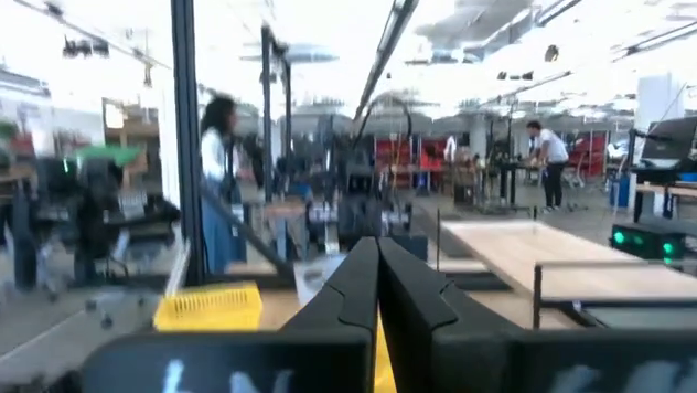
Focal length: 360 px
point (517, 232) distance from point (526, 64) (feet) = 13.8
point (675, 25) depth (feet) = 12.3
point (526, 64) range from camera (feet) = 13.6
